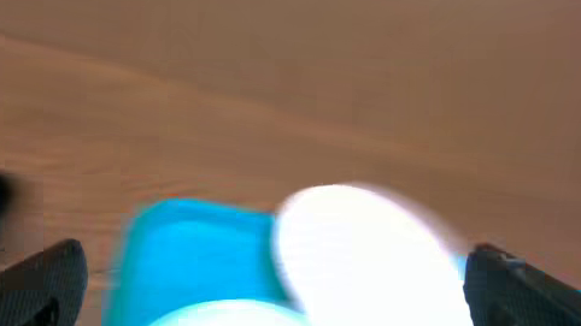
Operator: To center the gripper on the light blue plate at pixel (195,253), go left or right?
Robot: Left
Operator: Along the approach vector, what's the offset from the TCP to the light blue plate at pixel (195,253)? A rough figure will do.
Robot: 17 centimeters
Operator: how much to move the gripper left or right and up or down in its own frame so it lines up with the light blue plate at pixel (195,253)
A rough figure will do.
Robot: Left by 7 centimeters, down by 17 centimeters
